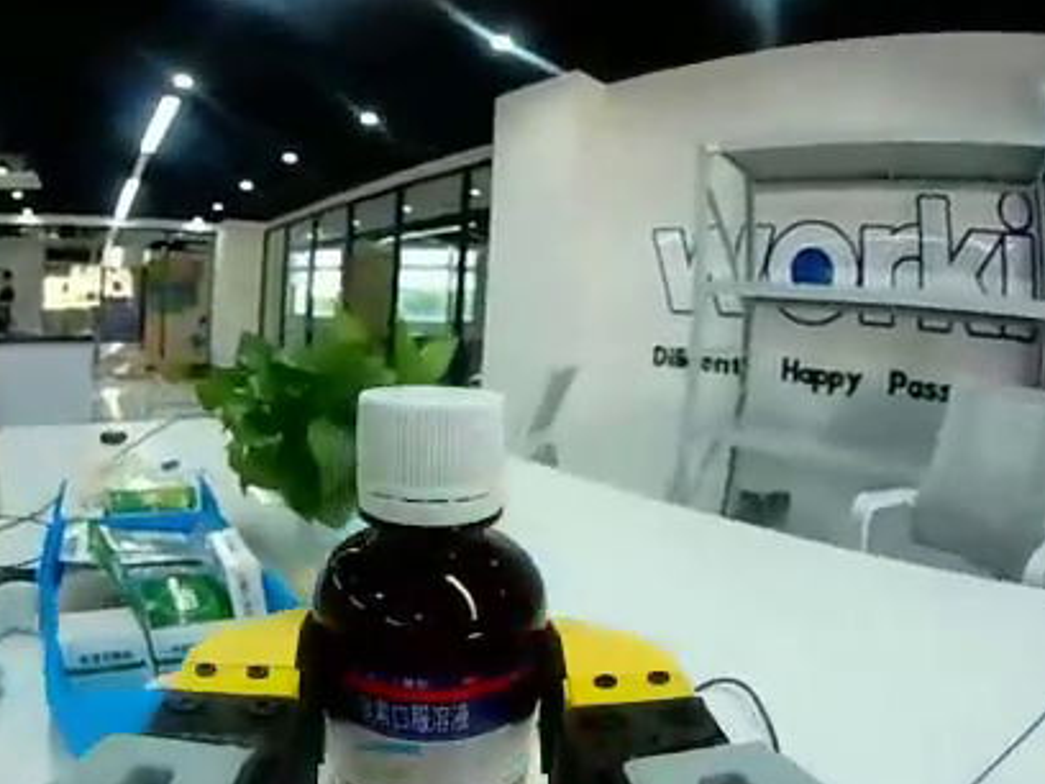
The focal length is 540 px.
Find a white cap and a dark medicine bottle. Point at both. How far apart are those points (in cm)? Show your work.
White cap: at (431, 439), depth: about 9.2 cm
Dark medicine bottle: at (431, 605), depth: about 8.8 cm
Gap in the image plane: about 2.9 cm
Depth gap = 9.2 - 8.8 = 0.4 cm
Distance = sqrt(gap in the image plane^2 + depth gap^2) = sqrt(2.9^2 + 0.4^2) = 2.9 cm
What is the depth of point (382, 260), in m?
5.192
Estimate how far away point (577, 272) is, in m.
2.822
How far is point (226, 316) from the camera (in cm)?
624.8
